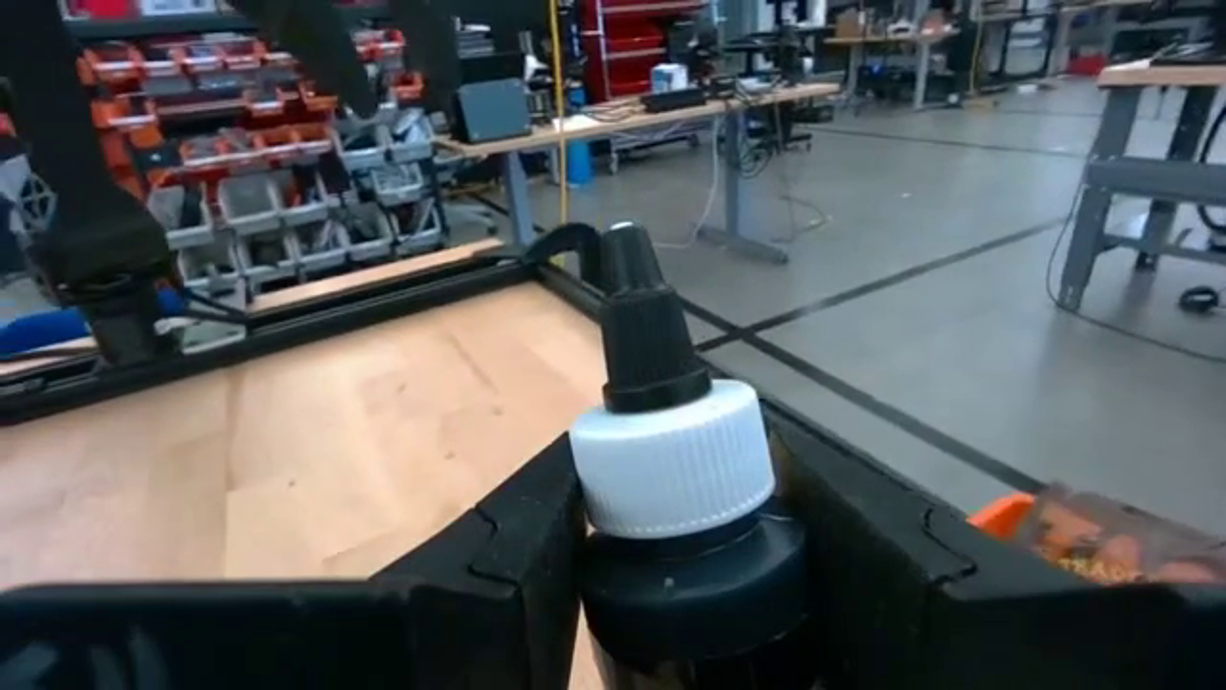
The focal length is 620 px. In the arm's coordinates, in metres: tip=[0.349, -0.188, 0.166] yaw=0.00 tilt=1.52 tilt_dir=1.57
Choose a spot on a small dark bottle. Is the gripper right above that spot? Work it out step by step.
Small dark bottle: pixel (669, 451)
Where the gripper would land: (675, 452)
Gap right in the image ≈ -0.002 m
Gap up in the image ≈ -0.024 m
Image right, in the arm's axes = (cos(yaw), sin(yaw)) = (cos(0.00), sin(0.00)) = (1.000, 0.000)
Image up, in the arm's axes = (-sin(yaw), cos(yaw)) = (0.000, 1.000)
Move = gap right · image right + gap up · image up = -0.002 · (1.000, 0.000) + (-0.024) · (0.000, 1.000) = (-0.002, -0.024) m
Target = tip + move = (0.349, -0.188) + (-0.002, -0.024) = (0.347, -0.212) m
Distance to move = √((-0.002)² + (-0.024)²) = 0.024 m
Lined up (within 0.02 m)? 0.024 ≥ 0.02, so no
